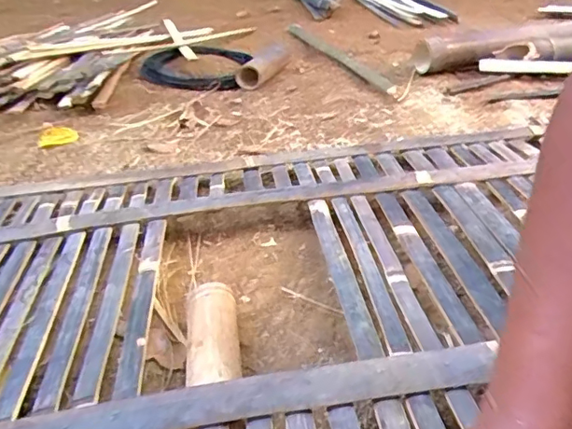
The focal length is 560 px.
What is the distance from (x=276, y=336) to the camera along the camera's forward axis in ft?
2.190

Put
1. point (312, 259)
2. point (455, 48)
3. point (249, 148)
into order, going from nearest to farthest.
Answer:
point (312, 259), point (249, 148), point (455, 48)

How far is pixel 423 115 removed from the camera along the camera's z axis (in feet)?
3.966

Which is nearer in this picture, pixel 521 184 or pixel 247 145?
pixel 521 184

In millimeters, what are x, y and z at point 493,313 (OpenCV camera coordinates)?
(228, 109, 604)

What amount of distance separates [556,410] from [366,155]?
76.1 centimetres

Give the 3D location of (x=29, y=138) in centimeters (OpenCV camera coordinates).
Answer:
(-56.4, -16.7, 124.1)

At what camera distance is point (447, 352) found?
52.6 centimetres

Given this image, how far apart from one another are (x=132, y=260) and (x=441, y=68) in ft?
3.209

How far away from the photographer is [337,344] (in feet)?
2.159

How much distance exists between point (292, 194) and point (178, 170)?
0.231 m

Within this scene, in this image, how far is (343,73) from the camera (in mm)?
1482

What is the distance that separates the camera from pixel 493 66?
4.577 feet

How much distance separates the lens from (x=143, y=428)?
48.5 cm

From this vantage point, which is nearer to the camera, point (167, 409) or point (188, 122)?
point (167, 409)

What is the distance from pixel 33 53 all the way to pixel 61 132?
38.3cm

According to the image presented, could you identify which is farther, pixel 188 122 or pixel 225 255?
pixel 188 122

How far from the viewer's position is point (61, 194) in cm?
94.8

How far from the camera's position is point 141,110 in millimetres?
1308

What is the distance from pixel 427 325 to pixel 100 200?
1.918 ft

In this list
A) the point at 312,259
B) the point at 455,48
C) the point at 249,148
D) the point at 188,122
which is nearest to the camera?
the point at 312,259

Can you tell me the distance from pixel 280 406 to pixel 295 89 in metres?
1.039

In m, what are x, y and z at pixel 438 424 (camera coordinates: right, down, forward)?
(0.130, 0.179, 0.469)
